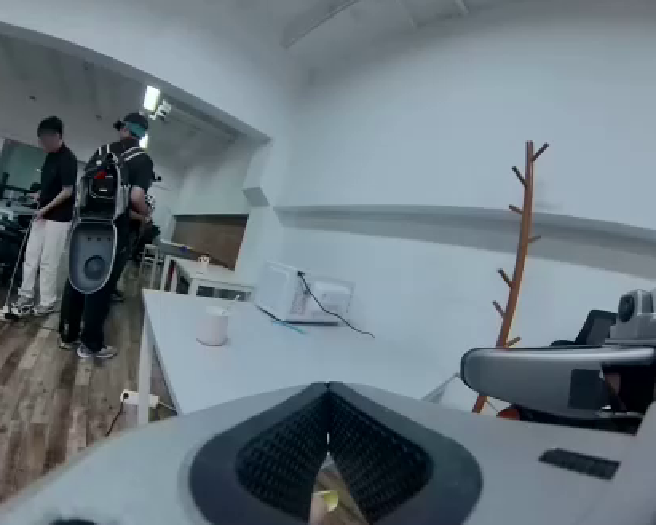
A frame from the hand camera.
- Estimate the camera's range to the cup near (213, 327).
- 0.60 meters.
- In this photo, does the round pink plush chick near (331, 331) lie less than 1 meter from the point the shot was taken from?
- Not visible.
